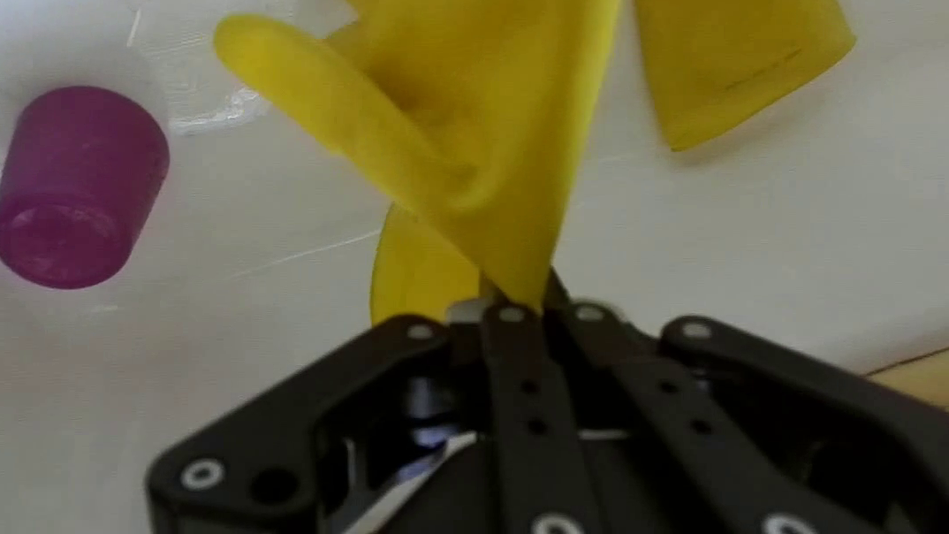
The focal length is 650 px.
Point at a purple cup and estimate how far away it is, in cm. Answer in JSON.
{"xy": [78, 189], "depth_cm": 27.6}
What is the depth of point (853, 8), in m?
0.392
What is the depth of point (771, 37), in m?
0.368
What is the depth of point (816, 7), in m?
0.363
